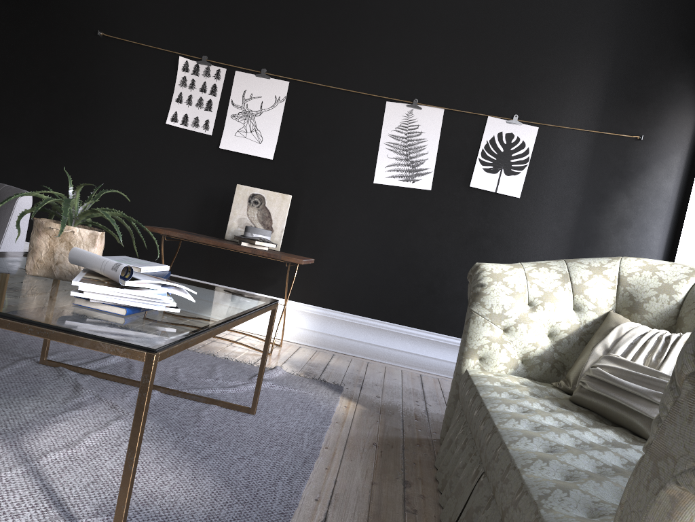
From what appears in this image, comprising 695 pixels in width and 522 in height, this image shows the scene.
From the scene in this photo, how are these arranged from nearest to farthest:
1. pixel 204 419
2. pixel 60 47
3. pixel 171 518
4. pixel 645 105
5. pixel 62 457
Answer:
pixel 171 518, pixel 62 457, pixel 204 419, pixel 645 105, pixel 60 47

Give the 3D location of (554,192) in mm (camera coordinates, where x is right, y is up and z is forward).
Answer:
(1634, 632, 4742)

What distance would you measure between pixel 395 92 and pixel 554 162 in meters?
1.37

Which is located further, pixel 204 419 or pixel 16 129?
pixel 16 129

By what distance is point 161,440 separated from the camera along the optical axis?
91.4 inches

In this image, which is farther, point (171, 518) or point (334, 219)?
point (334, 219)

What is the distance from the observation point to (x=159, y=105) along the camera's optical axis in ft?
16.4

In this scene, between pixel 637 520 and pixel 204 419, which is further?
pixel 204 419

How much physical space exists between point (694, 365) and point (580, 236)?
13.9ft

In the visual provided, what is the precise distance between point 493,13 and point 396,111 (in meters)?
1.07

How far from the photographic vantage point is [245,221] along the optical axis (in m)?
4.64

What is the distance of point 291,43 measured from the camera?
4876mm

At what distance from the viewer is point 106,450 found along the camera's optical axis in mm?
2121

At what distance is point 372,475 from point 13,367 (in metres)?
1.73

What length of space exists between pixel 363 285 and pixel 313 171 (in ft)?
3.30

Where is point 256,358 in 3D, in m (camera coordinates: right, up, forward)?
(-0.61, -0.58, 4.08)

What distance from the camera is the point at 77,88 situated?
16.5ft

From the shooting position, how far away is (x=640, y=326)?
2638 millimetres

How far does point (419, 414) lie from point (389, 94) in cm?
261

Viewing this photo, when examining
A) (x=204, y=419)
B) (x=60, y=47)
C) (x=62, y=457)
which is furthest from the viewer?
(x=60, y=47)

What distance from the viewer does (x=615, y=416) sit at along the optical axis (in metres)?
2.18

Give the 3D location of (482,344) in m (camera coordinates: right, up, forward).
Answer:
(0.66, -0.35, 2.95)

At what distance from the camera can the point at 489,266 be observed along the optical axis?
311cm
